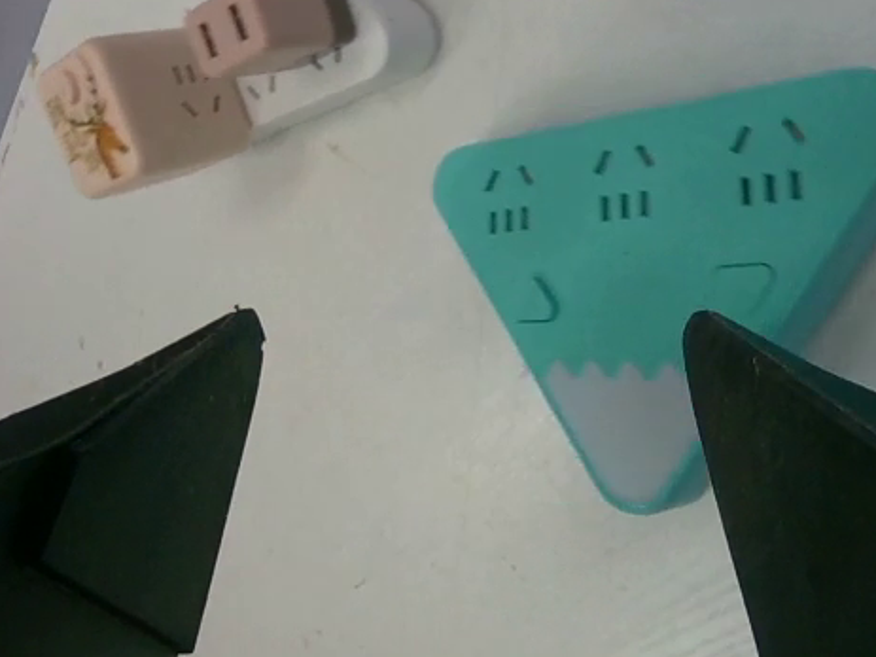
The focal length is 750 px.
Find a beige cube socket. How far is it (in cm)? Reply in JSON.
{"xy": [137, 116], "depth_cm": 28.4}
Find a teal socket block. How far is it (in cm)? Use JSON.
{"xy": [738, 205], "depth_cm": 19.5}
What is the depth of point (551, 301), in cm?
22.4
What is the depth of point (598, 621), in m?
0.27
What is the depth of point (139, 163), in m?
0.28
